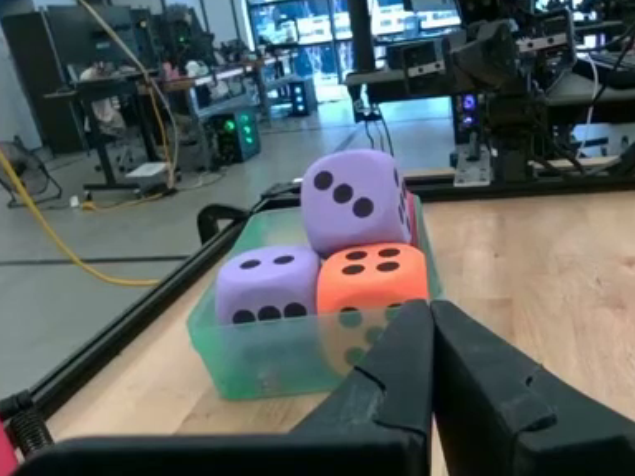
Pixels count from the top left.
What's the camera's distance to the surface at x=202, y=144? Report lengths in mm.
4731 mm

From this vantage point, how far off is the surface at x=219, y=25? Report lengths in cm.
528.7 cm

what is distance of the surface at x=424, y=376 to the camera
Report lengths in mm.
72 mm

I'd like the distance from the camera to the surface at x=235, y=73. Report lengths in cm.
488.3 cm

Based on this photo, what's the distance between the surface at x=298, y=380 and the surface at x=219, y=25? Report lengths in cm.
544.6 cm

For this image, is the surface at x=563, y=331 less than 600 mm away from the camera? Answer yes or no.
yes

